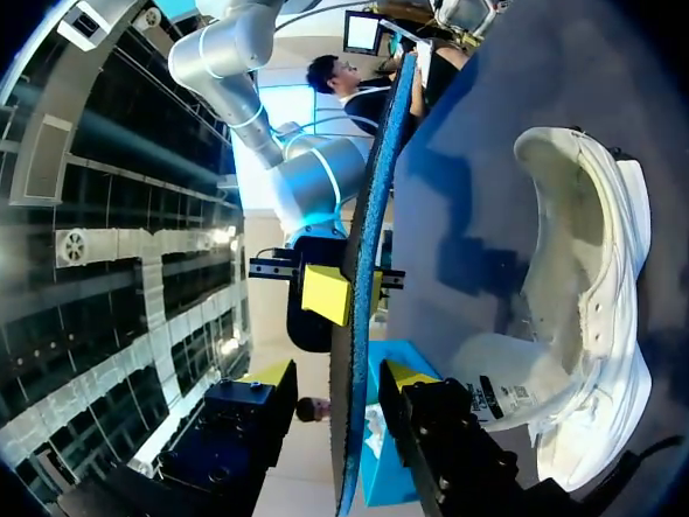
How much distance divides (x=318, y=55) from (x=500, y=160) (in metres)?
2.640

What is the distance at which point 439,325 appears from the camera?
494 mm

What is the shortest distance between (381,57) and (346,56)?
35.7cm

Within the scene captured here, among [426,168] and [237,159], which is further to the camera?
[237,159]

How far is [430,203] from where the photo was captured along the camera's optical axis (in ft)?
1.930

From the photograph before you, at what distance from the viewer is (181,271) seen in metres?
4.431

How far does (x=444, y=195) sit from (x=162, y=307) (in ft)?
16.957

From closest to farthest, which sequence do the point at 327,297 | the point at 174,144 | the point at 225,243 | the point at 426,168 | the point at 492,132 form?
the point at 327,297 → the point at 492,132 → the point at 426,168 → the point at 174,144 → the point at 225,243

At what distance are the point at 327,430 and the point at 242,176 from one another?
2.408 metres

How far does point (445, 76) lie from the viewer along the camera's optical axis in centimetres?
84.7

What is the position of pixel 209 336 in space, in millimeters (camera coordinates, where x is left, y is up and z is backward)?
(3377, -1942, -5310)

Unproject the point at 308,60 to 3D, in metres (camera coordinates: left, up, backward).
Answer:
(0.353, 2.067, -1.932)

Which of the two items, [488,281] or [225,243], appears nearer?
[488,281]

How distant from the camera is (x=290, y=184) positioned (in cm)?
33.6

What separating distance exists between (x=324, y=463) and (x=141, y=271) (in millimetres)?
4186

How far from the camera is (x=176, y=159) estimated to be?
391.7 cm

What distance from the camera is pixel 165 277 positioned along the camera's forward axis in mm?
3942

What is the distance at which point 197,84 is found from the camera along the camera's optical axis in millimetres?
312

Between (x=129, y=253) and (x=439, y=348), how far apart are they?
15.132 feet

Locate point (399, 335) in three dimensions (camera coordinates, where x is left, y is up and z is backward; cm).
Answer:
(-18.6, -25.6, -78.3)

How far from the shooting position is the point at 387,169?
83 mm

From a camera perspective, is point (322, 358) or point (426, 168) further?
point (322, 358)

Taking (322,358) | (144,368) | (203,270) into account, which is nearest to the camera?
(322,358)
